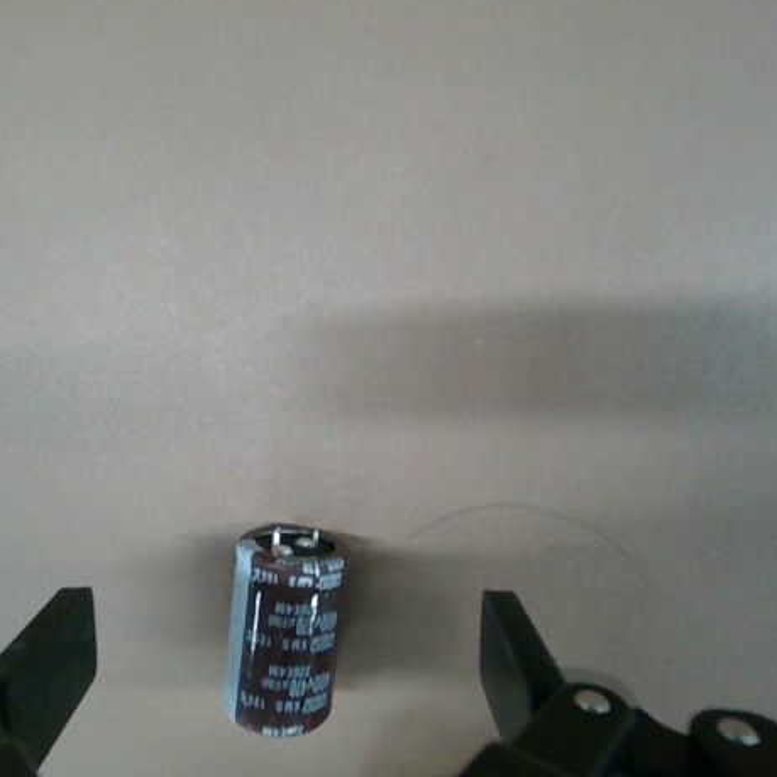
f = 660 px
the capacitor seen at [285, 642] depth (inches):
6
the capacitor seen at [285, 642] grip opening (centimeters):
3
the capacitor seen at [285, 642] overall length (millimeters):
53
